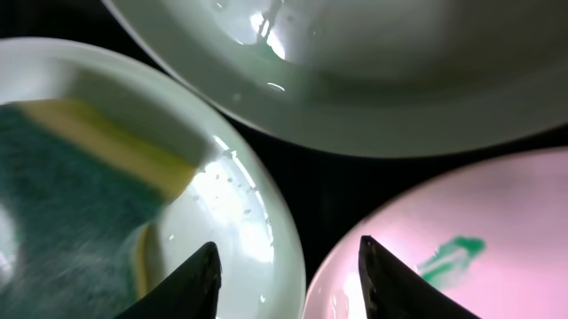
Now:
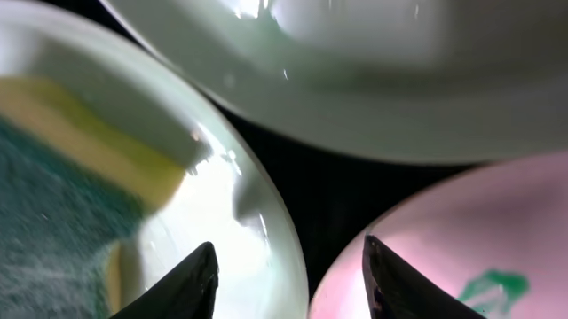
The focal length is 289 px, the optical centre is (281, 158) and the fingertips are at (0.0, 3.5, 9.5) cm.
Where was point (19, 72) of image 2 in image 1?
[60, 96]
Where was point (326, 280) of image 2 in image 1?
[322, 267]
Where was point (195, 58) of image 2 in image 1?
[207, 79]
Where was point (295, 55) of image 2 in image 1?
[290, 73]
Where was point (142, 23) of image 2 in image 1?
[163, 55]
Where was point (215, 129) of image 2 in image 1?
[220, 133]
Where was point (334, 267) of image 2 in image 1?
[330, 255]
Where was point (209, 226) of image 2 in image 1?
[218, 214]
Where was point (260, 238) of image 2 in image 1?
[265, 224]
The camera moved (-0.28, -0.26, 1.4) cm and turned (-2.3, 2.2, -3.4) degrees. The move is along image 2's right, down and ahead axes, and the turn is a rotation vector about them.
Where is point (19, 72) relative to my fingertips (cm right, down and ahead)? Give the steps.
Same point in image 1: (60, 96)
Lens distortion: small
Without the rotation = (60, 96) rotated by (2.3, -2.2, 3.4) degrees = (44, 68)
Parallax in x = 44 - 19 = 25 px
Pixels from centre = 44 - 281 = -237 px
Depth = (focal length * move right - pixels from centre * move ahead) / parallax = (289 * (-0.28) - (-237) * 1.4) / 25 = (-80.92 - (-331.8)) / 25 = 250.88 / 25 = 10.0 cm
Right of the camera = (x - centre x) * depth / focal length = (19 - 281) * 10.0 / 289 = -9.1 cm
Down from the camera = (y - centre y) * depth / focal length = (72 - 158) * 10.0 / 289 = -3.0 cm
From the fingertips = (right, down, depth) - fingertips = (-9.1, -3.0, 10.0) - (0.0, 3.5, 9.5) = (-9.1, -6.5, 0.5) cm
Between the fingers? no
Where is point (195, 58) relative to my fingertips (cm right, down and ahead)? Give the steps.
Same point in image 1: (207, 79)
Lens distortion: small
Without the rotation = (207, 79) rotated by (2.3, -2.2, 3.4) degrees = (199, 61)
Parallax in x = 199 - 195 = 4 px, too small to triangulate
Depth by eye ~ 8.7 cm
Right of the camera = (x - centre x) * depth / focal length = (195 - 281) * 8.7 / 289 = -2.6 cm
Down from the camera = (y - centre y) * depth / focal length = (58 - 158) * 8.7 / 289 = -3.0 cm
From the fingertips = (right, down, depth) - fingertips = (-2.6, -3.0, 8.7) - (0.0, 3.5, 9.5) = (-2.6, -6.5, -0.8) cm
Between the fingers? no
